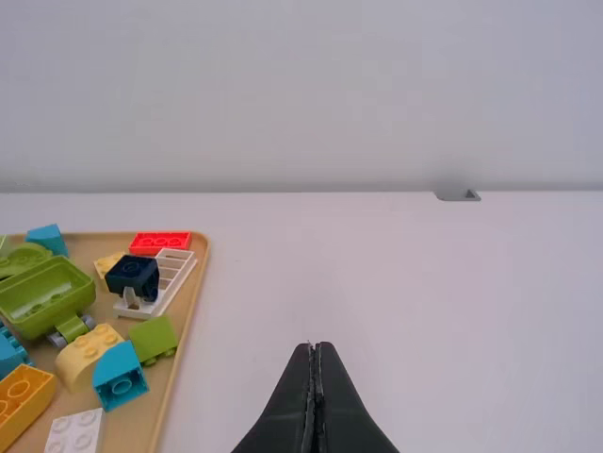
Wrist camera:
the wooden tray at (133, 427) ahead of fingertips along the gripper's pointing direction: 4.0 inches
fingers closest to the yellow block at (28, 389) or the red block at (149, 243): the yellow block
the wooden tray at (133, 427) vert. offset from the tool axis, wrist cam: 6.5 inches down
TCP lateral offset to the wooden tray at (133, 427): 4.9 inches to the left
